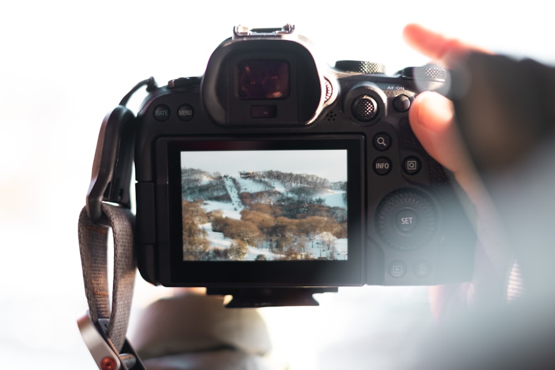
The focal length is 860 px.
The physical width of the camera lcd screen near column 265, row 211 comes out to 0.08 m.
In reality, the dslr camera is 0.13 m wide.
